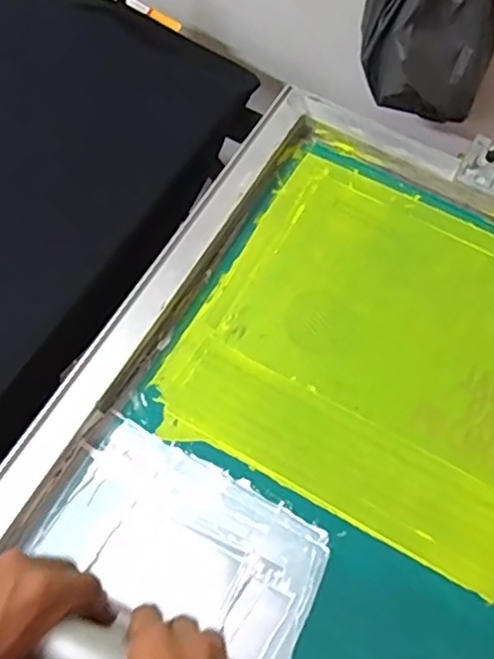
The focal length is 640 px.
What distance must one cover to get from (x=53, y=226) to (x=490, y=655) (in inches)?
20.74

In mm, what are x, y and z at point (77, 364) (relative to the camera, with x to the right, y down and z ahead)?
(-144, 30, 539)

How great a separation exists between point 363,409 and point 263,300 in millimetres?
139

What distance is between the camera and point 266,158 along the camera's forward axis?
67.6cm

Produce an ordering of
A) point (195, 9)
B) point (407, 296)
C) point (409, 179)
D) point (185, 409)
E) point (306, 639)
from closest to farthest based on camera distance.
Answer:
point (306, 639) → point (185, 409) → point (407, 296) → point (409, 179) → point (195, 9)

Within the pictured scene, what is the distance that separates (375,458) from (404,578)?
0.318ft

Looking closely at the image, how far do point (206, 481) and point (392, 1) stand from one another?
517 mm

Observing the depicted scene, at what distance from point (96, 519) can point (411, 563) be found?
0.25m

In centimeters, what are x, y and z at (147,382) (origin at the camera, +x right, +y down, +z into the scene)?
(-8.7, 4.7, 56.0)

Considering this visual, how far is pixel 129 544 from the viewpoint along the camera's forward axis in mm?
496

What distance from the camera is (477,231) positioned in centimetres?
68.1

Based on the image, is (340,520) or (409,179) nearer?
(340,520)

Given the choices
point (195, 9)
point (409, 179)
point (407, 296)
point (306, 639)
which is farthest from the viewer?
point (195, 9)

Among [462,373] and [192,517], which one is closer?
[192,517]

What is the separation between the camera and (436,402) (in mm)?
587

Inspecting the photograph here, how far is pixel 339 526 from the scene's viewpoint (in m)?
0.52

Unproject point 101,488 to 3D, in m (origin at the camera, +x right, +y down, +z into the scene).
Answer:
(-0.118, 0.128, 0.513)

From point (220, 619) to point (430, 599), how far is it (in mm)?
166

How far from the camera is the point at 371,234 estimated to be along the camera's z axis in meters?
0.67

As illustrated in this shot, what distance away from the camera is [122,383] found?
0.55 meters

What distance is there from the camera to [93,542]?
19.37 inches

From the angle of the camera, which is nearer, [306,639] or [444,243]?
[306,639]

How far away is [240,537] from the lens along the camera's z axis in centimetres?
51.0
